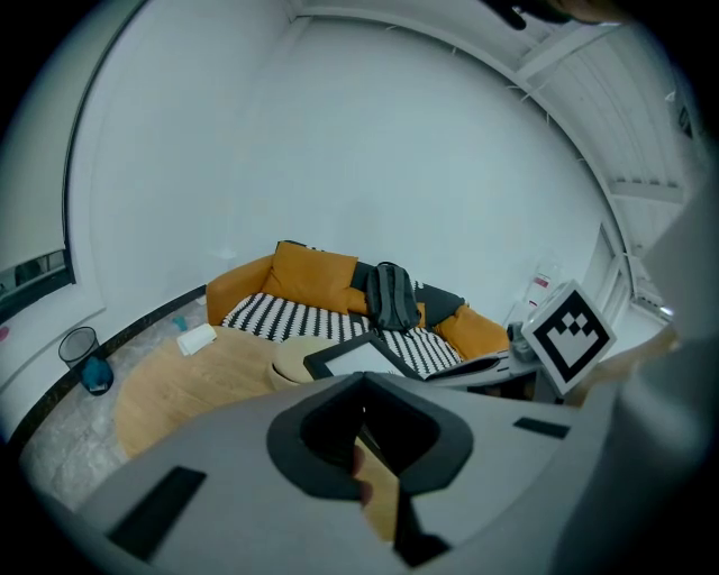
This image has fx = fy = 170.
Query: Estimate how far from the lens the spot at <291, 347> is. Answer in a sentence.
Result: The camera is 431 mm from the spot at <291, 347>.
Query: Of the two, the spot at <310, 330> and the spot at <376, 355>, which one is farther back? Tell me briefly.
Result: The spot at <310, 330>, by depth.
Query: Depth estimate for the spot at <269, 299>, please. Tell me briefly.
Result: Close to 872 mm.
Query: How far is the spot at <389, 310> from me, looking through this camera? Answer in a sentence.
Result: That's 984 mm.
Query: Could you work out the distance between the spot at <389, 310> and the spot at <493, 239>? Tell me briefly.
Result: approx 1063 mm
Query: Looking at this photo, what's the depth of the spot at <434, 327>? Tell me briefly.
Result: Around 1233 mm.
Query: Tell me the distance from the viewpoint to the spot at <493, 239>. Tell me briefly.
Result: About 1139 mm from the camera.
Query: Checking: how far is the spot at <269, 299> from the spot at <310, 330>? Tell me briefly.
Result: Estimated: 322 mm.
